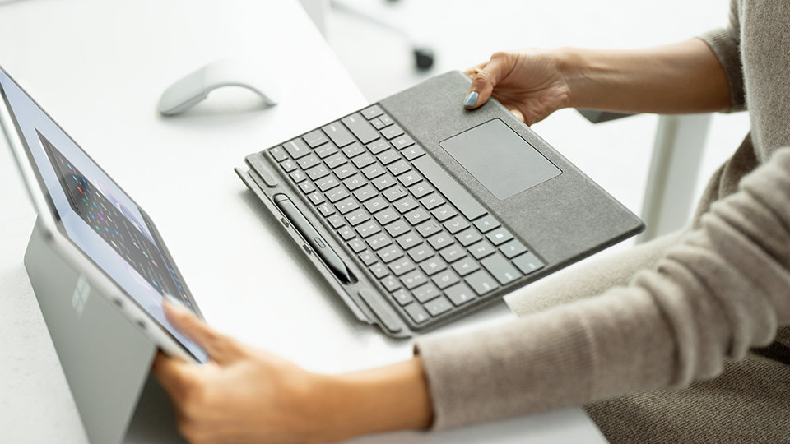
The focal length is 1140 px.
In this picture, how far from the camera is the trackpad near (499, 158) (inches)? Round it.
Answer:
40in.
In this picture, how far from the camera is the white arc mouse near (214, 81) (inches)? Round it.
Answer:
44in.
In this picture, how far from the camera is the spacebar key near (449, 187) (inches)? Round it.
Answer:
40in.
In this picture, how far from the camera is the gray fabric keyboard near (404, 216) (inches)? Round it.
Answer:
39in.
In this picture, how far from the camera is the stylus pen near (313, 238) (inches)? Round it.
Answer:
38in.
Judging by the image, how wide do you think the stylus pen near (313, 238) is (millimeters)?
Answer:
12mm.
